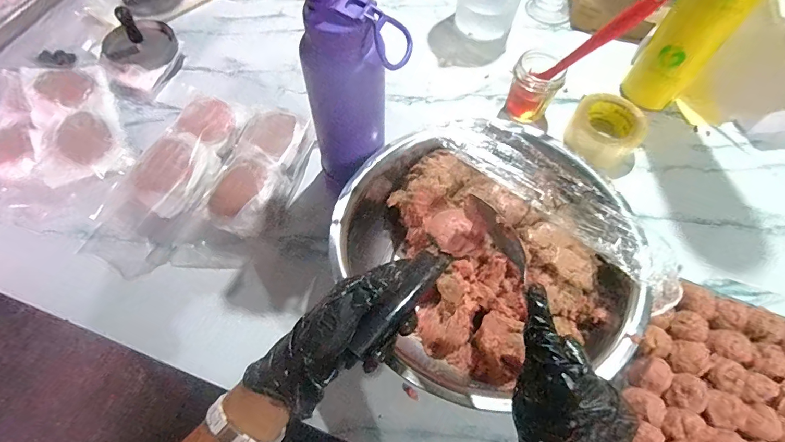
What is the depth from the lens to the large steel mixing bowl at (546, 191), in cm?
50.9
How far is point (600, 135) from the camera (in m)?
0.614
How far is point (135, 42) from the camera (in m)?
0.654
